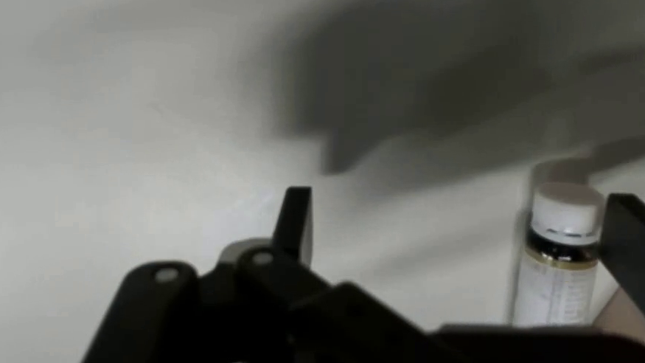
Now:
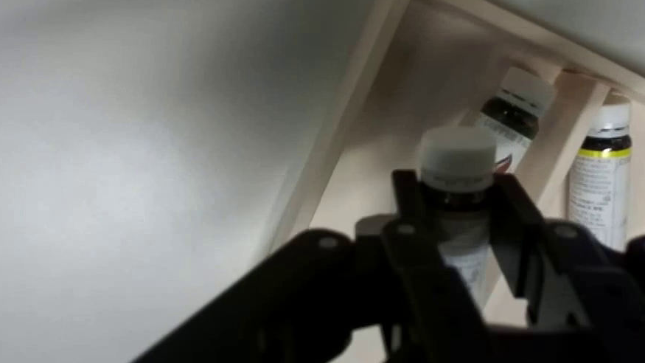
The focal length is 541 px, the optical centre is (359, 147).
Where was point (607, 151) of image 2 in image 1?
out of view
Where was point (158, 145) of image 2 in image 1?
hidden
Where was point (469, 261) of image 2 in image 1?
moved
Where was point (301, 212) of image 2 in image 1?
out of view
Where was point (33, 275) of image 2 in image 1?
out of view
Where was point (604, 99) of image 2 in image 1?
out of view
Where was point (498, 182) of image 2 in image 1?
on the gripper
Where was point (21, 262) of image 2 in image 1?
out of view
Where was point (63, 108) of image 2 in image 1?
hidden
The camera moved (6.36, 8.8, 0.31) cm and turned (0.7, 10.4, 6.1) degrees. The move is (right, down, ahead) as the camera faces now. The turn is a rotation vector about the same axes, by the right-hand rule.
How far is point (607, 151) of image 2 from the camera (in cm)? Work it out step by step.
In image 1: out of view, so can't triangulate
Depth by eye ≈ 22.3 cm
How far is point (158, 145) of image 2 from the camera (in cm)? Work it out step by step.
In image 1: hidden, so can't triangulate
Depth by eye ≈ 20.9 cm
